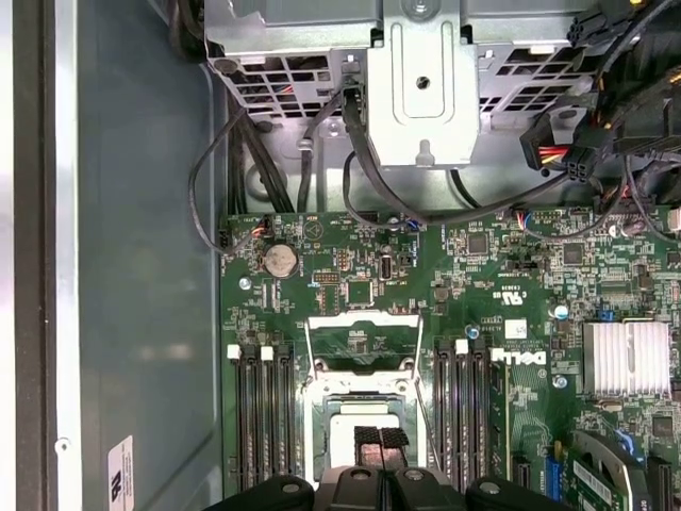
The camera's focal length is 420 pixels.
Tell me the distance from the viewpoint to the CPU cover at column 362, row 317.

approx. 26.4 centimetres

Could you estimate how far the green motherboard at column 479, row 277 is from the camera?

approx. 26.1 centimetres

Given the spot at column 113, row 93 and the spot at column 291, row 247, return the one closer to the camera.

the spot at column 113, row 93

What is the direct line distance between the CPU cover at column 362, row 317 and the spot at column 477, row 350?

approx. 7.0 centimetres

How far is the spot at column 641, row 224 from me, looking through this camera?

approx. 24.6 centimetres

Please tell me the depth of the spot at column 374, row 252 as seen from the camera.

approx. 26.4 centimetres

More than 20 centimetres between the camera and the spot at column 477, row 350? Write 1 for yes and 0 for no.

1

